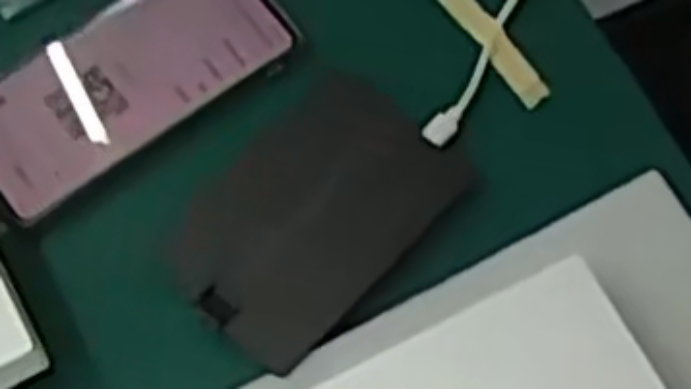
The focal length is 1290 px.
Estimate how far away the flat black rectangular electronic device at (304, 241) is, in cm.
53.2
